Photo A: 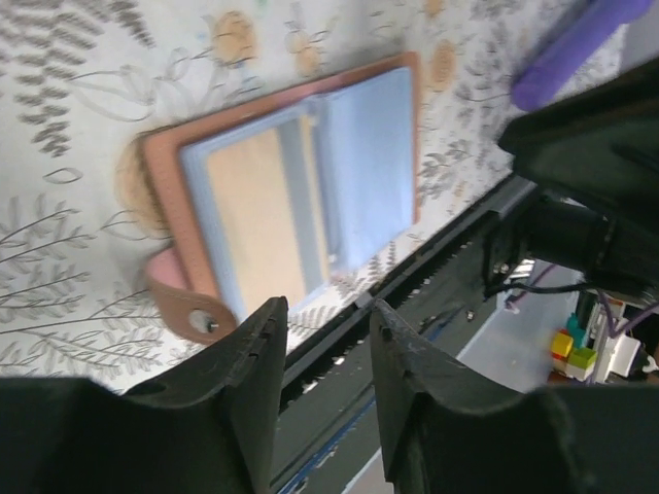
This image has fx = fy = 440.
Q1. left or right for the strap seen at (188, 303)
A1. left

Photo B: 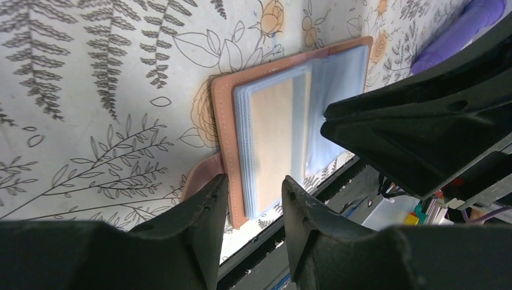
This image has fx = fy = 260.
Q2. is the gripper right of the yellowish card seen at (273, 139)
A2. nope

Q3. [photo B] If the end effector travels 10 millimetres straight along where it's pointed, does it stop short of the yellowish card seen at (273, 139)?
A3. yep

